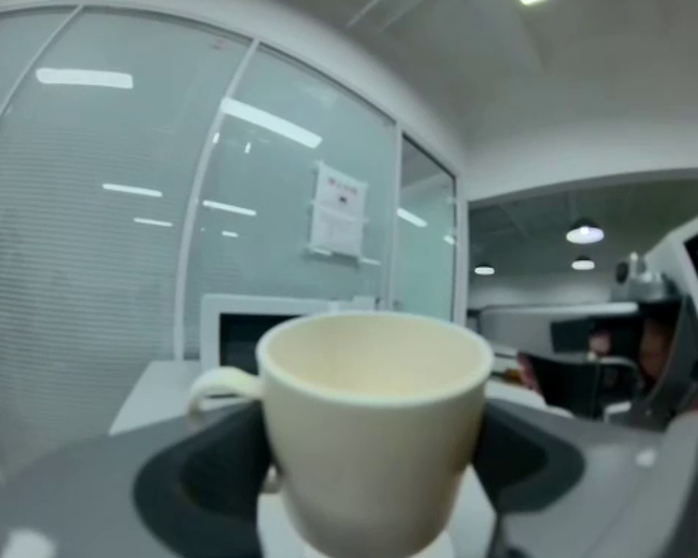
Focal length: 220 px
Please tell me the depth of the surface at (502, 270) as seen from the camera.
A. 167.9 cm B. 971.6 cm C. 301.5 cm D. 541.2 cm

D

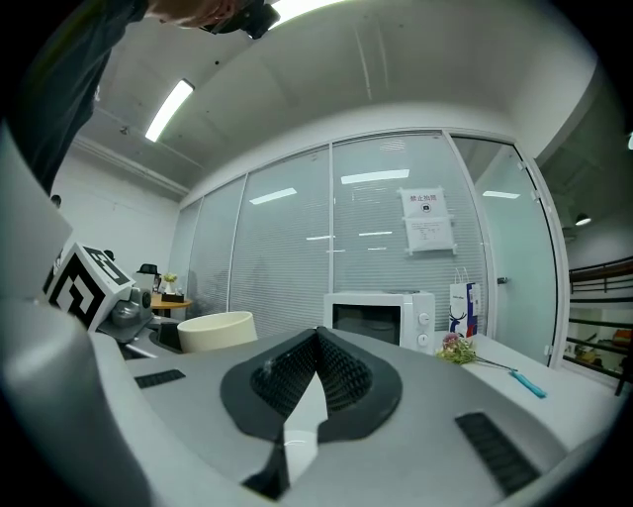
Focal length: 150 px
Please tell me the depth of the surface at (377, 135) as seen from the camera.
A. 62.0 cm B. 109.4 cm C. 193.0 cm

B

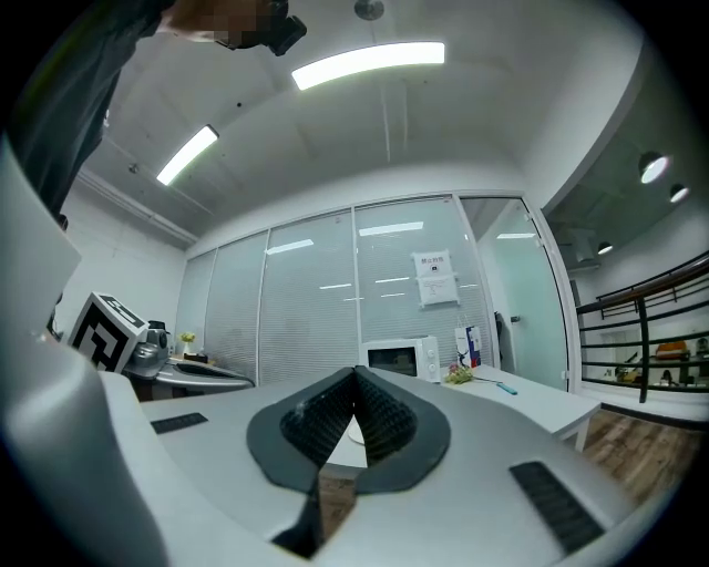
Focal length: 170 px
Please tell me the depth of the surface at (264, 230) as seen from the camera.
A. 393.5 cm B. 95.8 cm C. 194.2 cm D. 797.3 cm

C

